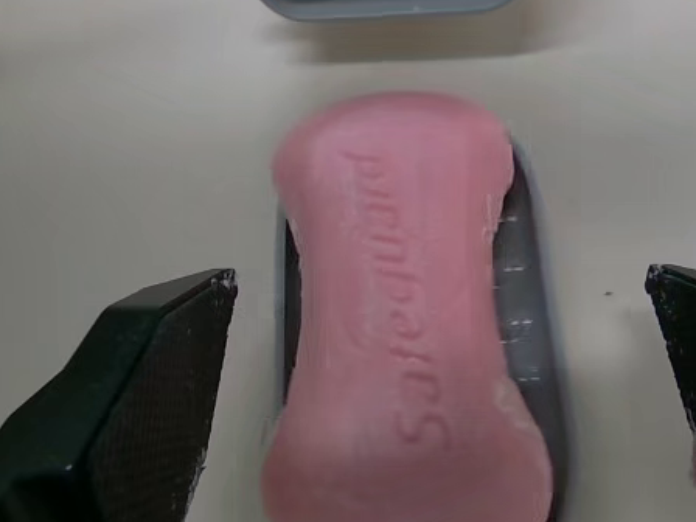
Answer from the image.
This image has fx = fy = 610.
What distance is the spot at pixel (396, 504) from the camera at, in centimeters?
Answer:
8.6
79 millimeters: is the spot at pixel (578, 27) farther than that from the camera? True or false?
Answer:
True.
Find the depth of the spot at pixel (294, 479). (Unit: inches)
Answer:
3.5
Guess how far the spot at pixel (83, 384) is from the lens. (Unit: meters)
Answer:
0.065
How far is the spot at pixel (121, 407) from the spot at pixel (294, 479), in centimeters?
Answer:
3.4
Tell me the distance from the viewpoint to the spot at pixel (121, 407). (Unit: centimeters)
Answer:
6.4
